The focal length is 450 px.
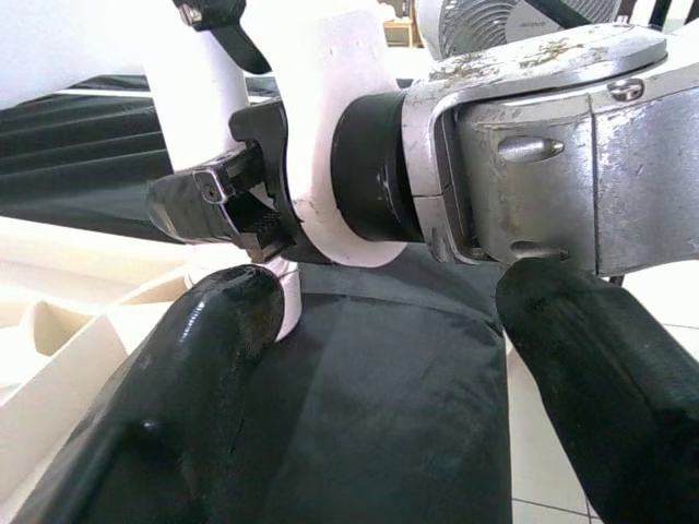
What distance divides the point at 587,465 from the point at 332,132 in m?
0.090

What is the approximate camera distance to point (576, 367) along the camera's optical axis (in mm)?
69

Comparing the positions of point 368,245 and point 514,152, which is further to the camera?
point 368,245

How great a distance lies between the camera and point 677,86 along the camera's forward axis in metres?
0.075

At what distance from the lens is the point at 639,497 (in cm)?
6.1

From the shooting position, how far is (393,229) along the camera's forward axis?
112 millimetres

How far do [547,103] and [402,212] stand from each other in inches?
1.53

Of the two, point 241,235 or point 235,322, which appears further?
point 241,235

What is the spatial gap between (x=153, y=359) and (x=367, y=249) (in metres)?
0.067

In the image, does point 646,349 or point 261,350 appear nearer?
point 646,349

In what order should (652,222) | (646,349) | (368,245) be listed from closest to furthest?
(646,349) < (652,222) < (368,245)

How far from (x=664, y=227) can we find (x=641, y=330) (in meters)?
0.032

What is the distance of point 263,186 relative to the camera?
0.115m

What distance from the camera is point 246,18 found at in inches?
3.99

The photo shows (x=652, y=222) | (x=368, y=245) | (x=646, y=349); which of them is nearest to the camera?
(x=646, y=349)

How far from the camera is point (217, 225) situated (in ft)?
0.376

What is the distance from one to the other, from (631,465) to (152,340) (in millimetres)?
71

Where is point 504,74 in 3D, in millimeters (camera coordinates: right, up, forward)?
(29, 36, 87)

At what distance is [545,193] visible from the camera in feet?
0.288

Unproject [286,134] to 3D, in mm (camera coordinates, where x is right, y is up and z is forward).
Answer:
(-17, 29, 106)

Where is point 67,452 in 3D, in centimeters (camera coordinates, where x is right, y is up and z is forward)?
(-3.8, -2.5, 5.7)

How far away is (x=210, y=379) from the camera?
6.5 centimetres
